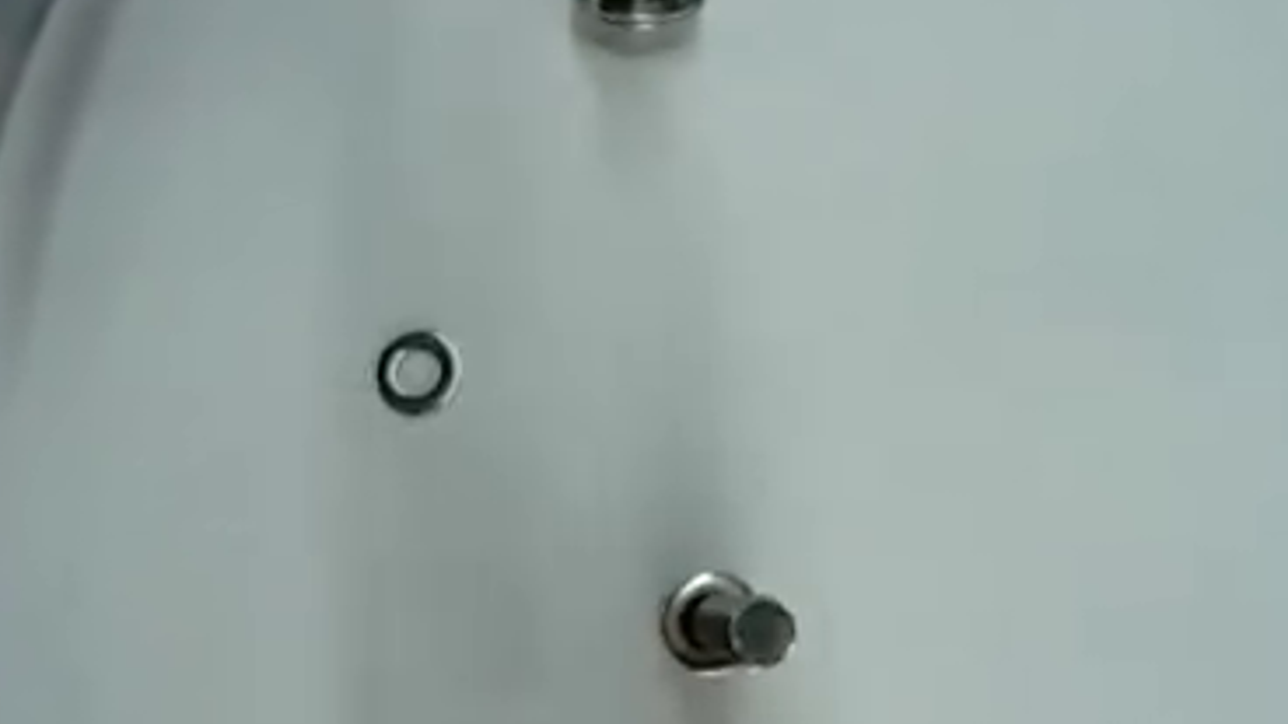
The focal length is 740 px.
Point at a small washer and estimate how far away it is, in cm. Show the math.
Position in the image: (418, 372)
Opposite edges: (386, 403), (446, 344)
Size in the image = sqrt((446 - 386)**2 + (403 - 344)**2) = 84 px
Physical size ~ 1.9 cm
Distance = focal length * physical size / size in the image = 740 * 1.9 / 84 = 16.7 cm
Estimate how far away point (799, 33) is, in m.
0.180
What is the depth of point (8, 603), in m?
0.145
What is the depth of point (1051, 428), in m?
0.160
